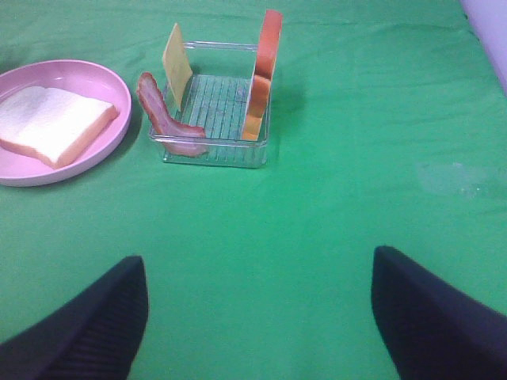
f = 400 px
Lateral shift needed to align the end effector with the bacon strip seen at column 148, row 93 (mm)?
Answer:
That's 106 mm to the left.
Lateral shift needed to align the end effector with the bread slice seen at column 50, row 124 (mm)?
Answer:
That's 230 mm to the left.
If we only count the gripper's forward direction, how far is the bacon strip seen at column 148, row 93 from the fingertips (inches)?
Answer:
13.1 in forward.
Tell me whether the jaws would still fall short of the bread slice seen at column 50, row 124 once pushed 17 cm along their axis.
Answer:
Yes
